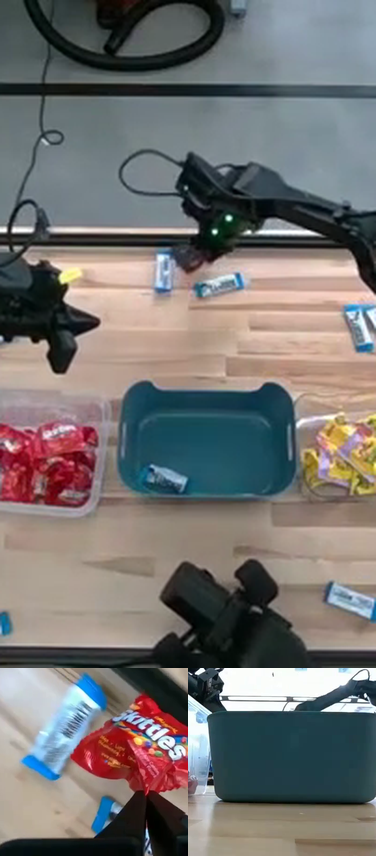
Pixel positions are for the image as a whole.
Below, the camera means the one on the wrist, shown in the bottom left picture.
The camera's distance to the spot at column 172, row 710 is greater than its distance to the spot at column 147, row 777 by 3.9 cm.
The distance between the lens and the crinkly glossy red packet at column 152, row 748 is 10.4 cm.
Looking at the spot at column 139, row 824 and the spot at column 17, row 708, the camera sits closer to the spot at column 139, row 824.
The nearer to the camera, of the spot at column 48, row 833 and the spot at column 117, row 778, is the spot at column 117, row 778.
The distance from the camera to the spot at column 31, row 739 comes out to 18.9 cm.
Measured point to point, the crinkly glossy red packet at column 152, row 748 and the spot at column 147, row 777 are 1.7 cm apart.
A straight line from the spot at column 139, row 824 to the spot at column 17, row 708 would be 16.8 cm long.
